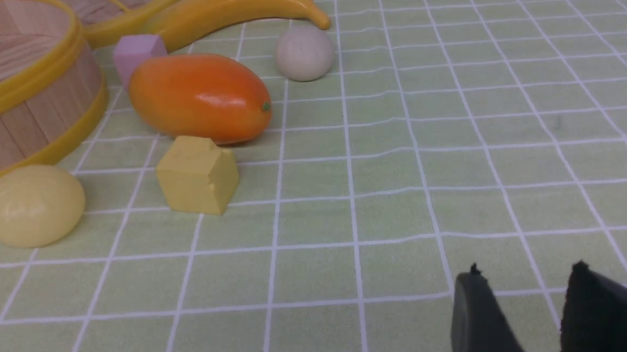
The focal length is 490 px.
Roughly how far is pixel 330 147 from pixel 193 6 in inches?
9.27

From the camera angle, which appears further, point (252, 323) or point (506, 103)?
point (506, 103)

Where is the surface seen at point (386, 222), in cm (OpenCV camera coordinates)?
(4.4, 2.9, 29.5)

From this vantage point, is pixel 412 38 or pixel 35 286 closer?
pixel 35 286

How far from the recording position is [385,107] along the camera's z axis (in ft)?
1.269

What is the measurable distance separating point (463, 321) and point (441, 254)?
189 millimetres

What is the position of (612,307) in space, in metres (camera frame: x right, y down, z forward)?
(0.056, 0.025, 0.089)

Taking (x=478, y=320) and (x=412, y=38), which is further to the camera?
(x=412, y=38)

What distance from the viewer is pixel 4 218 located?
11.35 inches

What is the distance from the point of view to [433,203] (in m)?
0.304

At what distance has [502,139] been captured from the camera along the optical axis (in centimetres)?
34.3

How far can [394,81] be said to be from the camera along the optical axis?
0.413 m

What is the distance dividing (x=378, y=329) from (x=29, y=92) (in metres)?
0.277

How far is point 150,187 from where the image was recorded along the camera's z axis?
34.0 centimetres

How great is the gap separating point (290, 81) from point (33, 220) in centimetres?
22.7

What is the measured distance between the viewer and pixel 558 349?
0.735 feet

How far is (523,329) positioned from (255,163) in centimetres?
20.4

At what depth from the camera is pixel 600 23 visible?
45.2 centimetres

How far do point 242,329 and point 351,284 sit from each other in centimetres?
6.2

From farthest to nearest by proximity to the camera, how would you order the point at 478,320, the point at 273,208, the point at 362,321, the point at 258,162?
the point at 258,162
the point at 273,208
the point at 362,321
the point at 478,320

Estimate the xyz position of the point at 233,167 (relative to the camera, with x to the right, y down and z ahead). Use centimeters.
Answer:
(-5.2, -0.6, 32.2)

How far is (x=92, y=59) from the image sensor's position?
0.411m

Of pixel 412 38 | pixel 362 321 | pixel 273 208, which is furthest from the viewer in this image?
pixel 412 38
